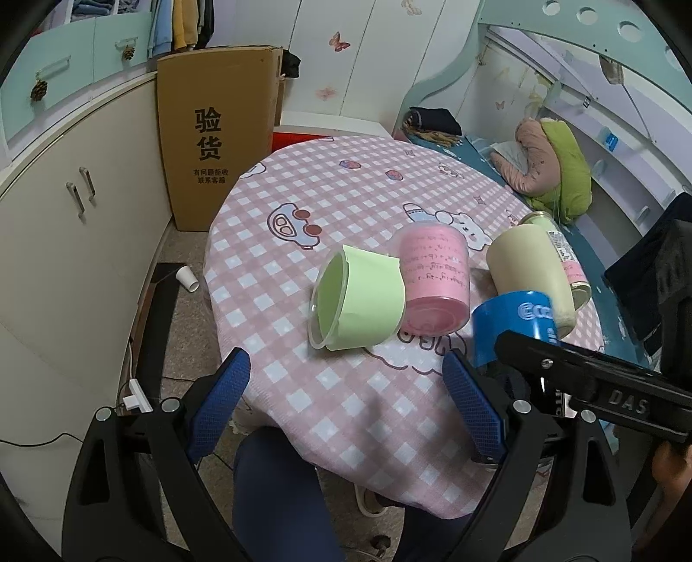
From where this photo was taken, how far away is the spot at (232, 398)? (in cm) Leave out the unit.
9.1
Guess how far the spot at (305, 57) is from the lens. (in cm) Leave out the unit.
111.1
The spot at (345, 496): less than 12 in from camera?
No.
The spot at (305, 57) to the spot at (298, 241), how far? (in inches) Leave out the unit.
59.7
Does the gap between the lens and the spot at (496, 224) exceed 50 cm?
No.
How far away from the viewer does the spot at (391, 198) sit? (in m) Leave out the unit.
0.320
